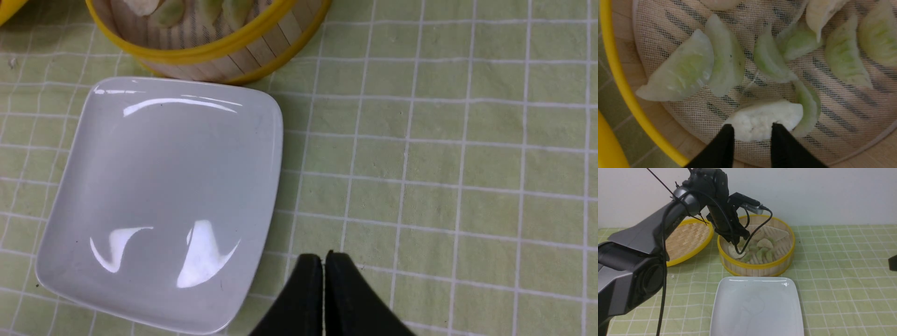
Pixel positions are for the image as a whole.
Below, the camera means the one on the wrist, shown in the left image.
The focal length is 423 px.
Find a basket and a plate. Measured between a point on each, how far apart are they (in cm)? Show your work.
Basket: pixel (224, 51), depth ≈ 38.3 cm
Plate: pixel (158, 186), depth ≈ 43.7 cm
Difference in the image plane ≈ 14.6 cm
Depth difference = 43.7 - 38.3 = 5.4 cm
Distance = sqrt(difference in the image plane^2 + depth difference^2) = sqrt(14.6^2 + 5.4^2) = 15.6 cm
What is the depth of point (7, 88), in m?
0.544
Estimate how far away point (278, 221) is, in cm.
39.7
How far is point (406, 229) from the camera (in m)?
0.365
